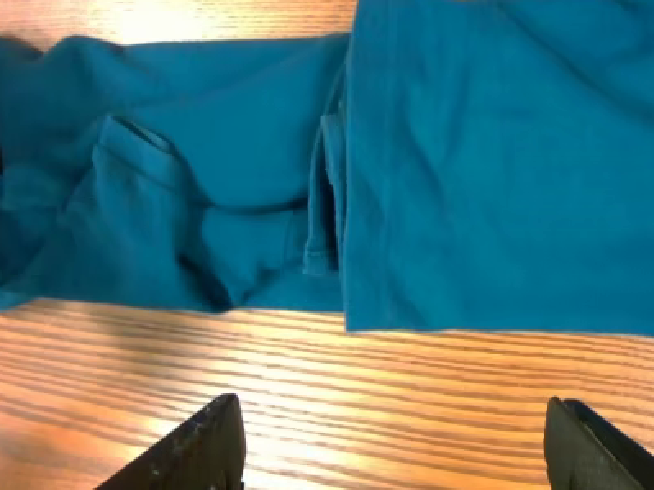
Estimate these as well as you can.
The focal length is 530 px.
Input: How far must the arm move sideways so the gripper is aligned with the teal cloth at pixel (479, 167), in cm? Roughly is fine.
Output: Looks like 3 centimetres to the right.
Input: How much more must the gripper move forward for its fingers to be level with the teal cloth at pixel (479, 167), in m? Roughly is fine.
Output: It's 0.17 metres.
